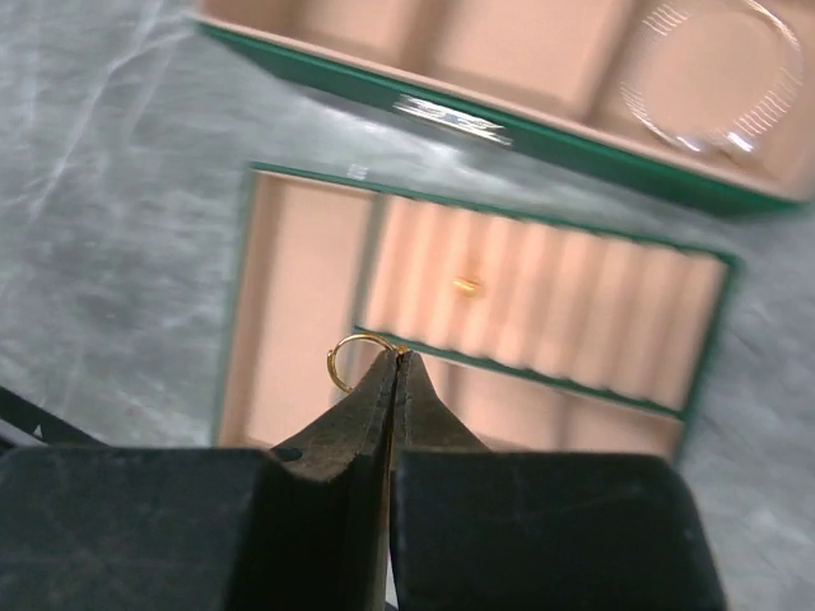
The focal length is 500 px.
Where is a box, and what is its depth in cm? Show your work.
Location: (564, 336)
Endpoints: (235, 303), (704, 365)
Apparent size = sqrt((704 - 235)^2 + (365 - 303)^2) = 473 px
Physical size: about 21.3 cm
Depth = focal length * physical size / apparent size = 500 * 21.3 / 473 = 22.5 cm
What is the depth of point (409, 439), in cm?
8.2
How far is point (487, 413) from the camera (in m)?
0.238
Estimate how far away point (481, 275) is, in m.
0.217
